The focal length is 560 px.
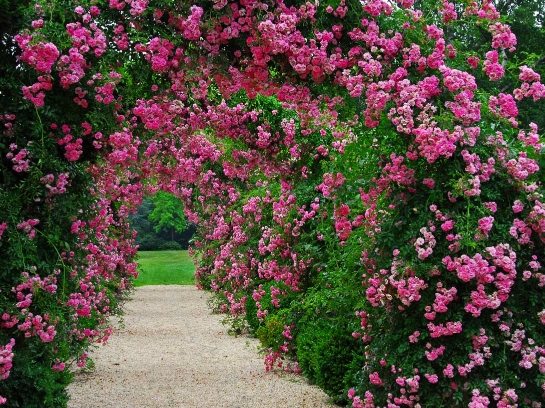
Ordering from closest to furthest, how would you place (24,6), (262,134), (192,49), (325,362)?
(24,6) < (192,49) < (325,362) < (262,134)

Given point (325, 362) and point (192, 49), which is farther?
point (325, 362)

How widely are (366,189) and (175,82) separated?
153 cm

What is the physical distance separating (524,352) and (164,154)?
5.63 metres

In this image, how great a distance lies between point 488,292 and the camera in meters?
3.34

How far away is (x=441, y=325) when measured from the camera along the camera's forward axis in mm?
3339

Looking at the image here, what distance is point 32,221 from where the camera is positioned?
332cm

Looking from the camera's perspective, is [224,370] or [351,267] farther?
[224,370]

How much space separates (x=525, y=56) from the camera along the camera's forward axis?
19262 millimetres

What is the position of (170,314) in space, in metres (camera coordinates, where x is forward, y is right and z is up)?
(11.86, -2.14, -2.34)

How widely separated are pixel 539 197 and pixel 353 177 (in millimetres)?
1298

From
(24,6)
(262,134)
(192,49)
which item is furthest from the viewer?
(262,134)

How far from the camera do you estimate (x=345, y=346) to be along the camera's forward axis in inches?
207

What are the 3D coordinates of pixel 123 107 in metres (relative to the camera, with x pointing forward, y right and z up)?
(4.03, -1.06, 0.69)

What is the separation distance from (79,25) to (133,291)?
42.7 ft

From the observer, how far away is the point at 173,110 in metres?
4.02

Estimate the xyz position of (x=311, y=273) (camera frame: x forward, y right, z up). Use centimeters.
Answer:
(710, 50, -87)

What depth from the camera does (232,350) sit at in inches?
315

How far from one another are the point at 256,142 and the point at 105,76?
340 centimetres

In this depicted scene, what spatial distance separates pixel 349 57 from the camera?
3892 millimetres

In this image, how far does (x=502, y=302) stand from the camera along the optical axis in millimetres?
3406

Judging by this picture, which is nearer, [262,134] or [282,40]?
[282,40]

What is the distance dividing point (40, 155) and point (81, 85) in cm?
50
